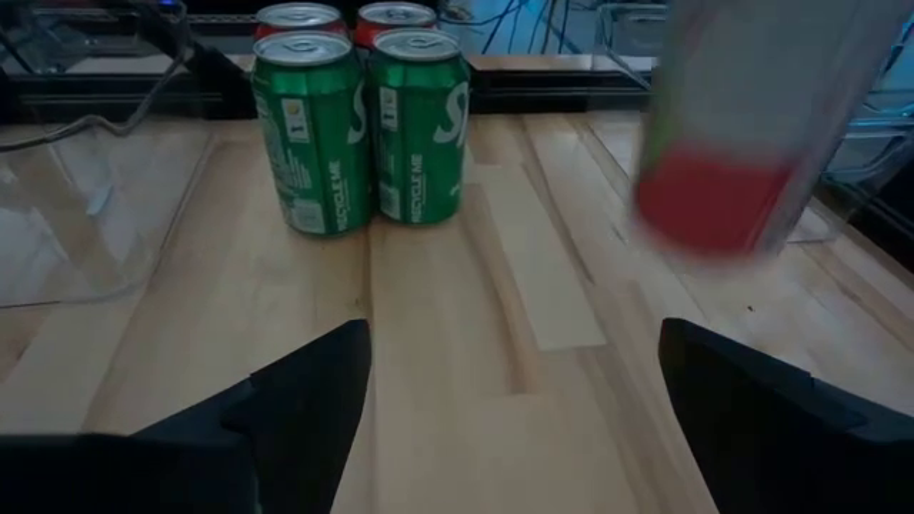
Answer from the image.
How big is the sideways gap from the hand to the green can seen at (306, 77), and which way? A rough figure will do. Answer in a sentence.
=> Measured left/right from the fingertips, the green can seen at (306, 77) sits 0.10 m left.
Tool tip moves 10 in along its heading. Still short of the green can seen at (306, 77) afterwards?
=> no
